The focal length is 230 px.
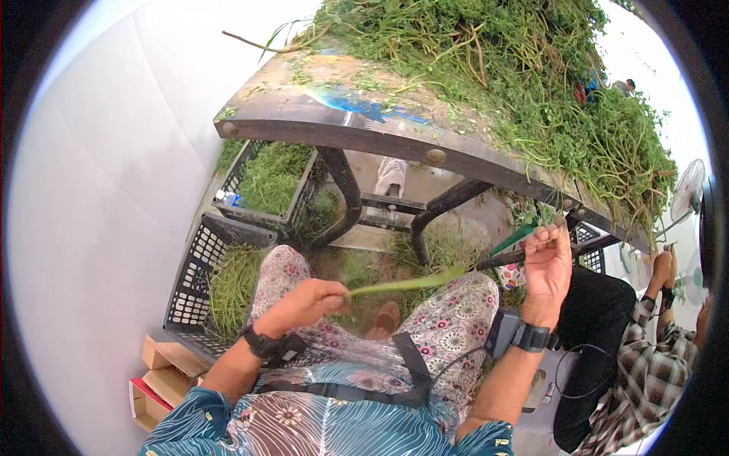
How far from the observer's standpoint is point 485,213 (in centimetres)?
118.4

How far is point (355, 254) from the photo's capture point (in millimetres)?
1007

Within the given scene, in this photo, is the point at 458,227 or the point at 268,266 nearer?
the point at 268,266

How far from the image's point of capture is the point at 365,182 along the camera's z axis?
1.24m

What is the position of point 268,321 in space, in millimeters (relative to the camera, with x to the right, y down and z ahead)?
(-127, 116, 279)

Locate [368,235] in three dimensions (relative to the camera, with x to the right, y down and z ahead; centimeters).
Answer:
(2.2, 0.2, 100.1)

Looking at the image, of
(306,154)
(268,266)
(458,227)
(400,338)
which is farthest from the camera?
(458,227)

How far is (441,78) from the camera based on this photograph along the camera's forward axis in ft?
1.25

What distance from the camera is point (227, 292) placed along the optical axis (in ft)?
2.57

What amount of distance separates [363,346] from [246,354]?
0.20 m

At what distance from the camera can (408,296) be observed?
0.95 metres

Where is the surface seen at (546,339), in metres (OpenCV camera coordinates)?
(0.244, 0.138, 0.215)

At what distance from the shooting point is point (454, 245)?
1065 millimetres

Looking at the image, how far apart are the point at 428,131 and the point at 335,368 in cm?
37.0

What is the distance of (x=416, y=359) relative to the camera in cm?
35.1

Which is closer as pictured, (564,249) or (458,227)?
(564,249)

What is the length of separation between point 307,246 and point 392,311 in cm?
44.7

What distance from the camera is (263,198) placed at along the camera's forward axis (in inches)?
30.63

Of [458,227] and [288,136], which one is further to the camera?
[458,227]

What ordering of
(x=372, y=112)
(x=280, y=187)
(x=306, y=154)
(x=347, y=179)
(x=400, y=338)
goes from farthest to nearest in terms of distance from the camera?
(x=306, y=154)
(x=280, y=187)
(x=347, y=179)
(x=400, y=338)
(x=372, y=112)

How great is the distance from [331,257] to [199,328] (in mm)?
671

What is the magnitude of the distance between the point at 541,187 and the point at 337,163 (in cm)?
42.4

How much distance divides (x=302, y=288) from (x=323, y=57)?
0.46 meters
